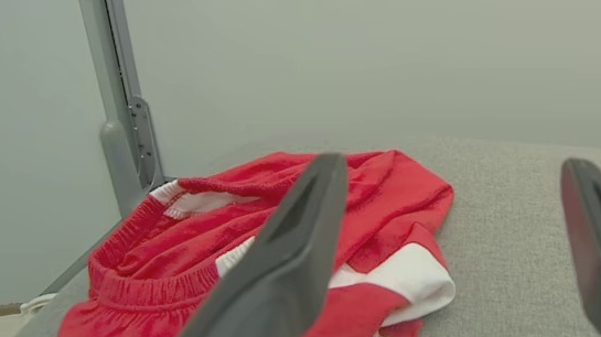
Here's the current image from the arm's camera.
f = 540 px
Q: In terms of depth, which comes first from the camera: the spot at (397, 310) or the spot at (78, 80)? Tell me briefly.
A: The nearer one is the spot at (397, 310).
Q: Depth-wise, which is further back, the spot at (530, 178) or the spot at (469, 321)? Tell me briefly.
A: The spot at (530, 178) is more distant.
Q: The spot at (493, 207) to the spot at (397, 310), how far? Measure in cm. Tell me briefly.
A: About 15.4cm apart.
Q: For the spot at (493, 207) and the spot at (105, 1), whose distance to the camera is larger? Tell me briefly.
A: The spot at (105, 1) is the more distant one.
Q: What's the range from the camera to the spot at (190, 185)? Measure in cm. Tell me briefly.
A: Maybe 41.7cm.
